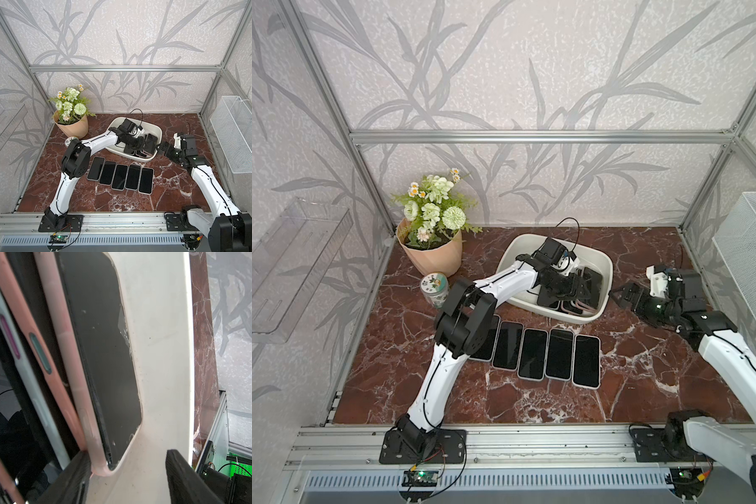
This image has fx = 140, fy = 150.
The nearer to the camera, of the box at pixel (162, 339) and the surface at (152, 434), is the box at pixel (162, 339).
The distance from the camera to the surface at (18, 283) is 6 cm.
Of the surface at (107, 378) and the surface at (143, 290), the more distant from the viewpoint is the surface at (143, 290).
The Euclidean distance from the surface at (199, 431) to the box at pixel (162, 339) measures 34 cm.
The scene depth at the surface at (148, 385) is 15 cm.
The depth of the surface at (199, 431) is 38 cm.
Measured from the camera, the surface at (80, 421) is 9 cm away.
